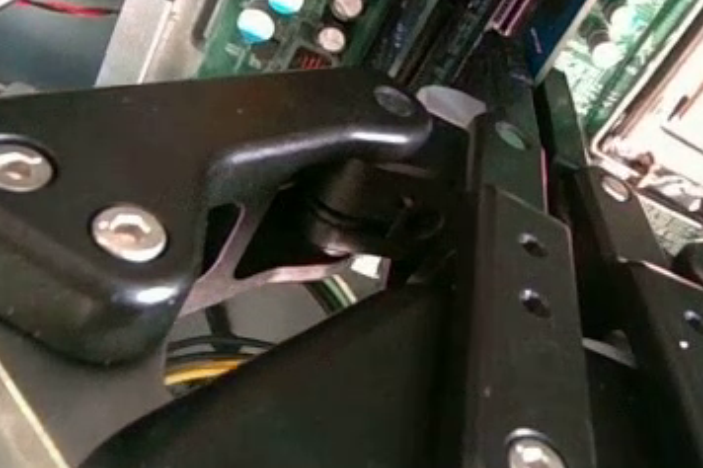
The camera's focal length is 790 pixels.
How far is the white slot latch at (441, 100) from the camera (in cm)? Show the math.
Real span ~ 1.1 cm
Opposite edges: (420, 90), (477, 117)
Span in the image = sqrt((477 - 420)**2 + (117 - 90)**2) = 63 px
Depth = focal length * real span / span in the image = 790 * 1.1 / 63 = 13.8 cm
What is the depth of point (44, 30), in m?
0.19
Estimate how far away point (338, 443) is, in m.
0.07
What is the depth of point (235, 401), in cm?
6.8
